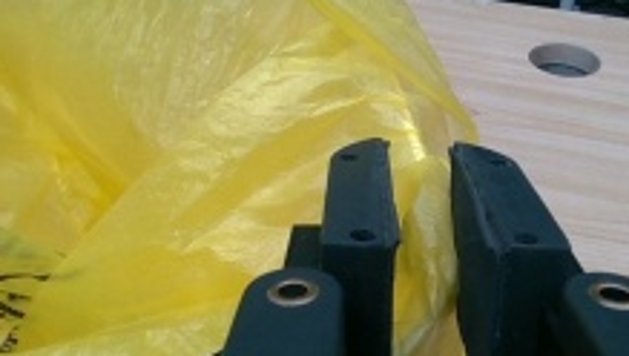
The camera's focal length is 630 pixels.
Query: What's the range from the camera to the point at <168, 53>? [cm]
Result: The depth is 19.0 cm.
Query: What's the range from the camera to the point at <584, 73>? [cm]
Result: The depth is 41.5 cm.
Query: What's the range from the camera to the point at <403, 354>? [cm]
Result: The depth is 8.2 cm.
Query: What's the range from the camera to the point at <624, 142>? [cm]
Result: The depth is 35.2 cm.
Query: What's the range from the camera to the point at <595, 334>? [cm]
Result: The depth is 6.1 cm.
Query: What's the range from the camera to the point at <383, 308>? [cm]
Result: The depth is 7.3 cm.
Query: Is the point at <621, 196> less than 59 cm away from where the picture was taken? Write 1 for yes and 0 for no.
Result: 1
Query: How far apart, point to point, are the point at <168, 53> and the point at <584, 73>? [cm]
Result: About 32.3 cm.
